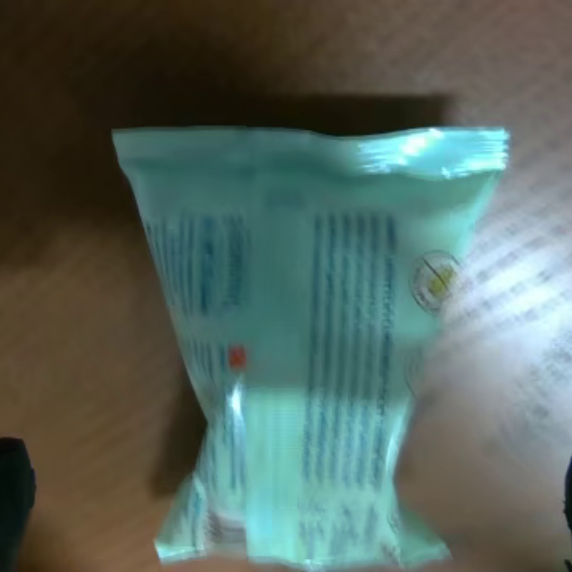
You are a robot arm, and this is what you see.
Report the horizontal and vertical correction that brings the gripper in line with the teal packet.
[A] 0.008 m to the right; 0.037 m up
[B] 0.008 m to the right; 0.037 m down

A

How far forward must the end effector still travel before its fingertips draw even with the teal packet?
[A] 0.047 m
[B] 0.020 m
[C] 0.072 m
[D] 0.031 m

D

